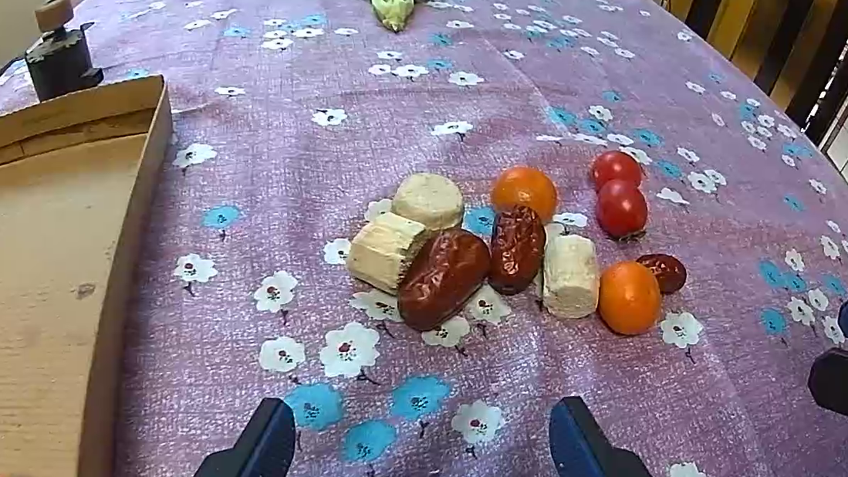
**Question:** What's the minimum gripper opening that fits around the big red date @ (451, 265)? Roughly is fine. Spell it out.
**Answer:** three centimetres

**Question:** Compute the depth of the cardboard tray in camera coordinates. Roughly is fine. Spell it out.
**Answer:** seventeen centimetres

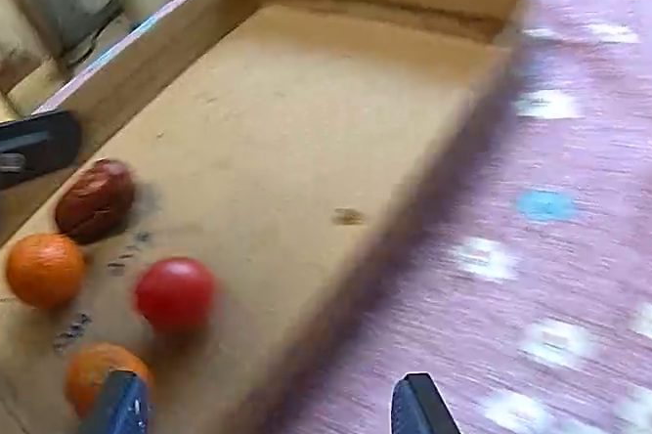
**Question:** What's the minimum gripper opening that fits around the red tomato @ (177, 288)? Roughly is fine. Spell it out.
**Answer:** three centimetres

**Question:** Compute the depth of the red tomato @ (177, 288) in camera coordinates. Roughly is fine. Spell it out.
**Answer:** twenty-two centimetres

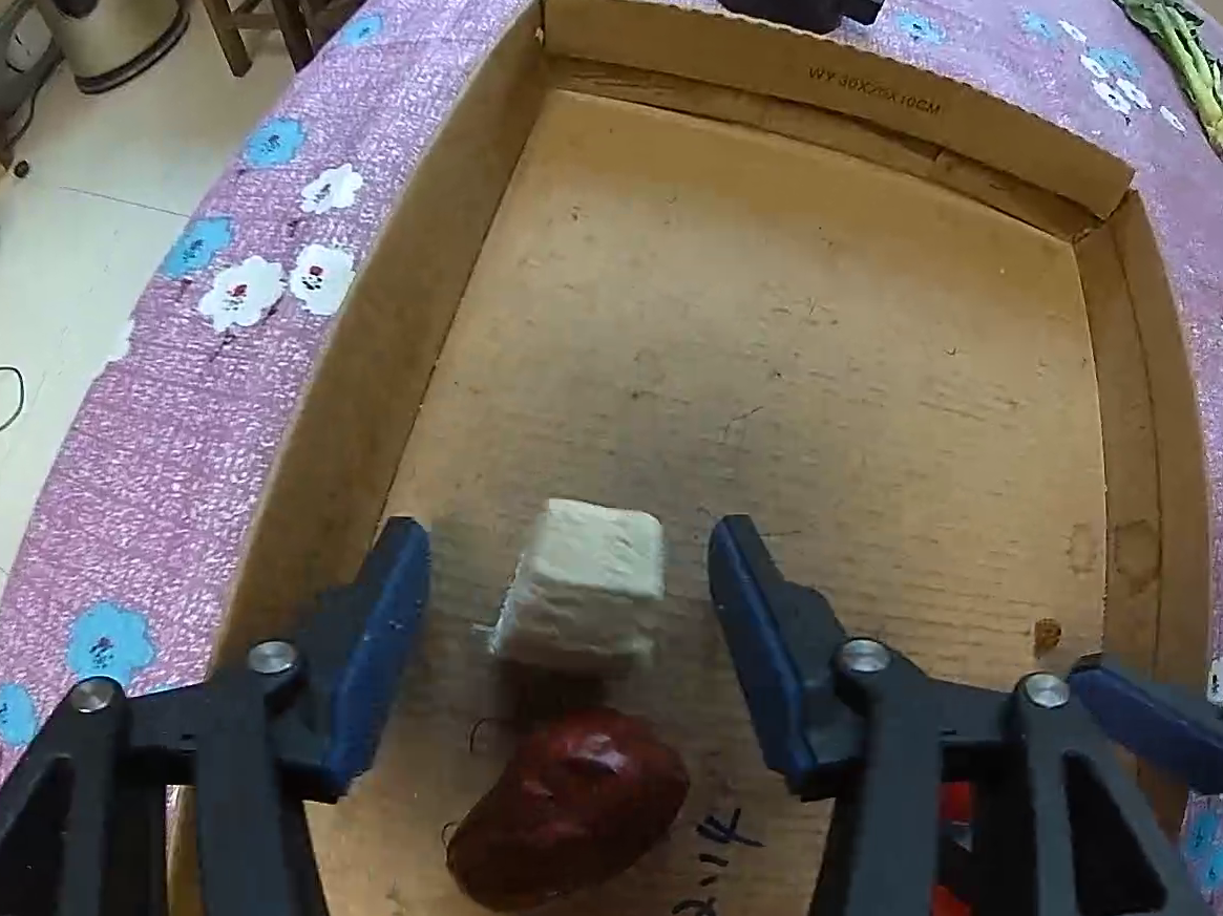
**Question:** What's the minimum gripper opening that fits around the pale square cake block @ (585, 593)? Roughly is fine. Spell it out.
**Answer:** two centimetres

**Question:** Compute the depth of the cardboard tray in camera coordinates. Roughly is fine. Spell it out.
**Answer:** sixteen centimetres

